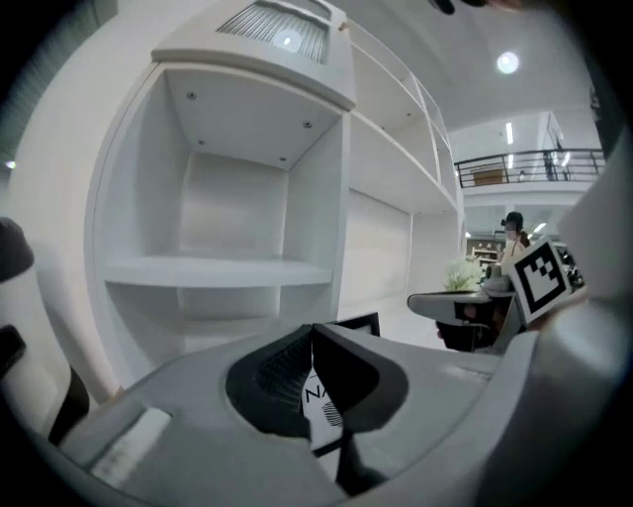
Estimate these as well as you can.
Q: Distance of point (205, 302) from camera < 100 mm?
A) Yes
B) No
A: B
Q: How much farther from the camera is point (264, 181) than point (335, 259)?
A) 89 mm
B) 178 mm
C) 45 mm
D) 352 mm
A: B
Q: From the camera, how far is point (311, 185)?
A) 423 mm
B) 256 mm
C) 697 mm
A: B
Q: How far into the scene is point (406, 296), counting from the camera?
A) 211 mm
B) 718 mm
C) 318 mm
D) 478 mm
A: B
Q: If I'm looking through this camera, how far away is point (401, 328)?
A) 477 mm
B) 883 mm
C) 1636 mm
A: A
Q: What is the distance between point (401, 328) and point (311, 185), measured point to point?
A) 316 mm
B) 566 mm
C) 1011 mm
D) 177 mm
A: B
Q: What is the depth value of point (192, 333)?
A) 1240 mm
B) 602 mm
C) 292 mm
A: C
